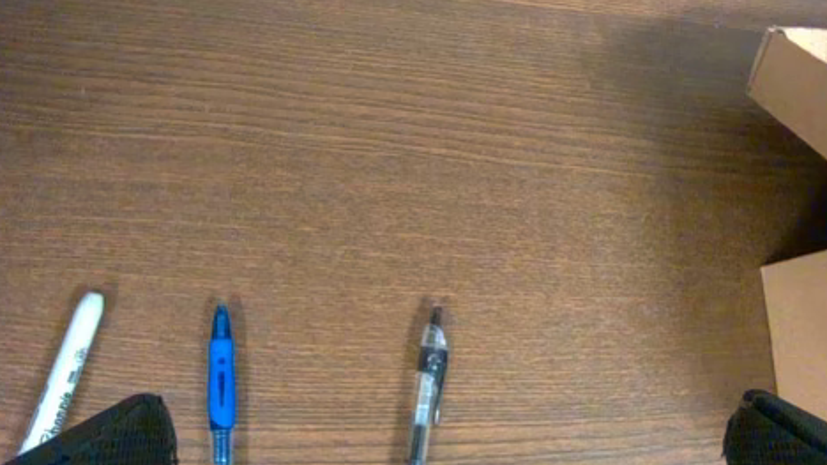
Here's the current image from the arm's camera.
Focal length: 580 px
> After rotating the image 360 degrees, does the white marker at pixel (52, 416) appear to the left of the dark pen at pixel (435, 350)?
Yes
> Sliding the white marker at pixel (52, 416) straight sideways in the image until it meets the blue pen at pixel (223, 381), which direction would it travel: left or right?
Right
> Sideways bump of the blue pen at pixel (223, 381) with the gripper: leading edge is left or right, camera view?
Left
